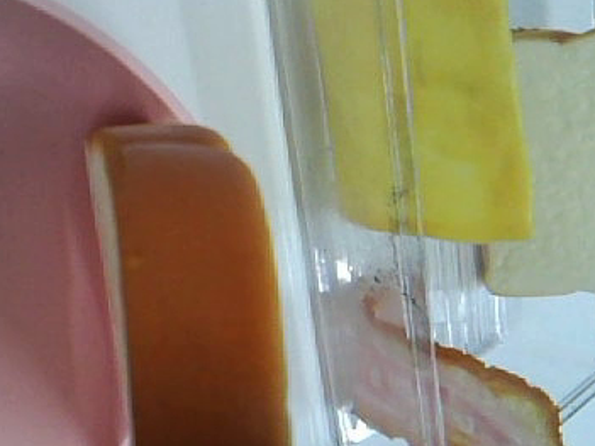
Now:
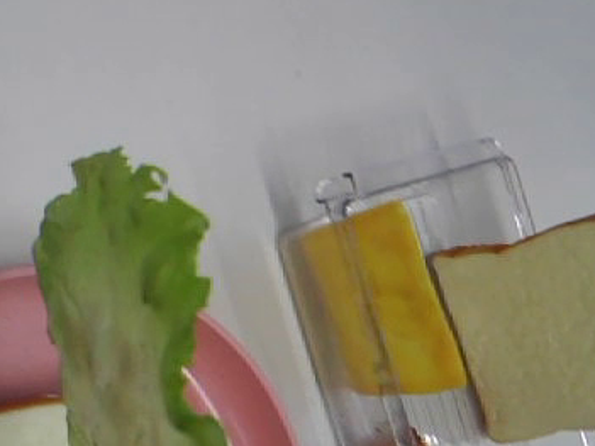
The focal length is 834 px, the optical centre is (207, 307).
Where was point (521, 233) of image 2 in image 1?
[594, 18]
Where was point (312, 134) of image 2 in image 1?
out of view
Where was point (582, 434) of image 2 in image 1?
out of view
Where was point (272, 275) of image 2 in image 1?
[256, 33]
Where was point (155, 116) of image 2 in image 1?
out of view
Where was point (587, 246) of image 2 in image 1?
out of view
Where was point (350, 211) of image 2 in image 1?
out of view
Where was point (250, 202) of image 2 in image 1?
out of view
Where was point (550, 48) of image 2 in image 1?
out of view
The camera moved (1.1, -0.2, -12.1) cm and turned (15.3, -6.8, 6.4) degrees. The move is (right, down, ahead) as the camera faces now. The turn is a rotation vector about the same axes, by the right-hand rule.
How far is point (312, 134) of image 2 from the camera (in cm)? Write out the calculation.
Same point in image 1: out of view, so can't triangulate
Depth ≈ 42.8 cm
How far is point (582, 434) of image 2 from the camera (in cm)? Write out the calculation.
Same point in image 1: out of view, so can't triangulate
Depth ≈ 43.5 cm
